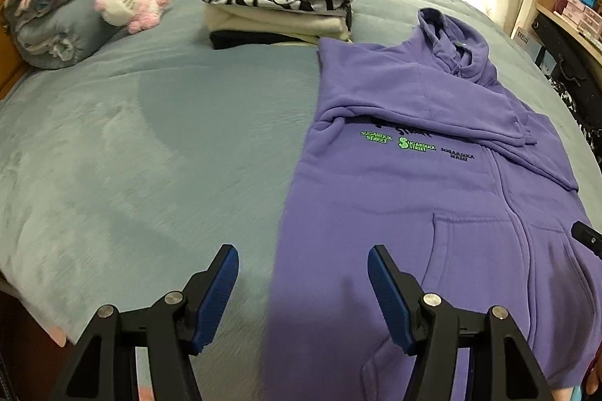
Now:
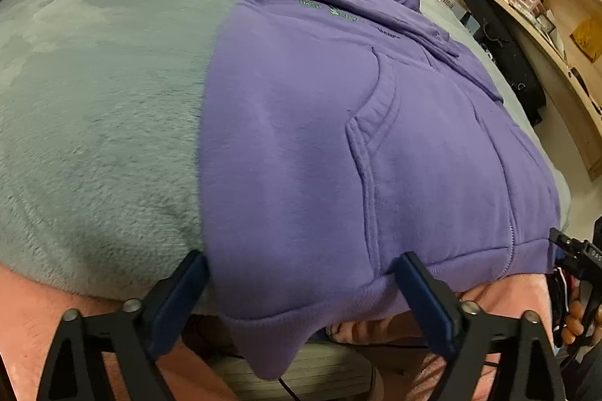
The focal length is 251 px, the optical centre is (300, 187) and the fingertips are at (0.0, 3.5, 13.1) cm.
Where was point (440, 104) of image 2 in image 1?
[487, 285]
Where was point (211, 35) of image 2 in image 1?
[273, 236]
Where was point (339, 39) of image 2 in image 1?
[399, 211]
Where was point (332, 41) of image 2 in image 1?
[391, 215]
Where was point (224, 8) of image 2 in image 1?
[285, 181]
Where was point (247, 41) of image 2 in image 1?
[304, 255]
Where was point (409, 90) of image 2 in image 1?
[459, 269]
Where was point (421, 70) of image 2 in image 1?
[481, 224]
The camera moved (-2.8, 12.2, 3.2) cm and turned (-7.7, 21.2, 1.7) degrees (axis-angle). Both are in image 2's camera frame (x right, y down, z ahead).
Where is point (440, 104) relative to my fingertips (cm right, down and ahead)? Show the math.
Match in image 1: (487, 285)
Lens distortion: too large to triangulate
Estimated depth: about 17.6 cm
Right of the camera: about 11.6 cm
Down from the camera: about -6.9 cm
Offset = (right, down, depth) - fingertips = (11.6, -6.9, 17.6) - (0.0, 3.5, 13.1) = (11.6, -10.4, 4.5) cm
Would closing now pinch that exact spot? no
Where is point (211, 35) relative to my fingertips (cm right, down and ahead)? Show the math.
Match in image 1: (273, 236)
Lens distortion: too large to triangulate
Estimated depth: about 14.7 cm
Right of the camera: about -6.3 cm
Down from the camera: about -11.0 cm
Offset = (right, down, depth) - fingertips = (-6.3, -11.0, 14.7) - (0.0, 3.5, 13.1) = (-6.3, -14.5, 1.6) cm
Would closing now pinch that exact spot? no
